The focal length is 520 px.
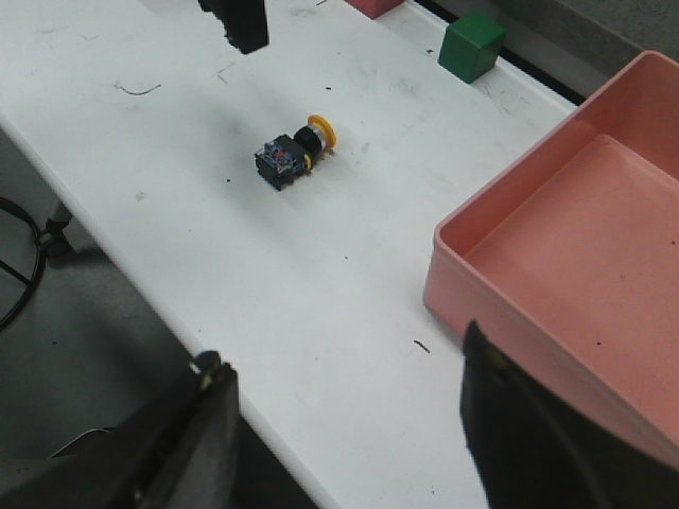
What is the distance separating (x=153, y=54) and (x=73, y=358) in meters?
0.855

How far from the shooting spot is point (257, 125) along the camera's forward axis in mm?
543

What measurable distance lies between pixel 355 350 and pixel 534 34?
1.318 feet

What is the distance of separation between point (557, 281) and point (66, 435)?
1.053 metres

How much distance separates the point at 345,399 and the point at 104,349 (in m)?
0.970

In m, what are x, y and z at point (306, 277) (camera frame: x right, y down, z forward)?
(-0.026, 0.030, 0.453)

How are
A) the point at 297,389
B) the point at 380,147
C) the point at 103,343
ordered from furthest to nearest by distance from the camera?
1. the point at 103,343
2. the point at 380,147
3. the point at 297,389

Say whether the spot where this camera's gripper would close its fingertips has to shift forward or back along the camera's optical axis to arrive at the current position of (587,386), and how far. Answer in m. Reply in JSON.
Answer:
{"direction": "forward", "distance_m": 0.219}

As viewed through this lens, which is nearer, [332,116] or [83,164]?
[83,164]

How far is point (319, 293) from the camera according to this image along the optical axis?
0.446 metres

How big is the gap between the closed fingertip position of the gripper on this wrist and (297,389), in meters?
0.298

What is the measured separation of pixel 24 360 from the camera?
3.863 ft

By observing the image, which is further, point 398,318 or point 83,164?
point 83,164

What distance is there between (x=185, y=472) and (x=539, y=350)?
12.26 inches

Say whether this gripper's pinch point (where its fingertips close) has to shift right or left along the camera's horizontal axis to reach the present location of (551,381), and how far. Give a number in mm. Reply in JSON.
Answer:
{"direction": "right", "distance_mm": 146}

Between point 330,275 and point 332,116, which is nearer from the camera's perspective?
point 330,275

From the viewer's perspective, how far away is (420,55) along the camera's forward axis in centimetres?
61.5

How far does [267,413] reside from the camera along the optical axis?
39.1 cm

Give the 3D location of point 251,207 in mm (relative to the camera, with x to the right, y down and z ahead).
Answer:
(-79, -33, 488)

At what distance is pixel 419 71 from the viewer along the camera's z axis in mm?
601

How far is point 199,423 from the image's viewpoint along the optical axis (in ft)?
0.299

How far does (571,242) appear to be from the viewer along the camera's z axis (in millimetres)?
481

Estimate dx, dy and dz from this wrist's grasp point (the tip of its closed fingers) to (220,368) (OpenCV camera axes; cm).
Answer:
(-2.5, -0.7, -1.5)

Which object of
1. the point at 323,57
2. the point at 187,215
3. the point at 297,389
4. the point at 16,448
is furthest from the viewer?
the point at 16,448

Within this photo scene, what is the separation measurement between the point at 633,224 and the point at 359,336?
28.7cm

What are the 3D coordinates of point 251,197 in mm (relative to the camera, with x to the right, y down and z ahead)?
(-79, -42, 493)

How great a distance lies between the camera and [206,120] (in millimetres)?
541
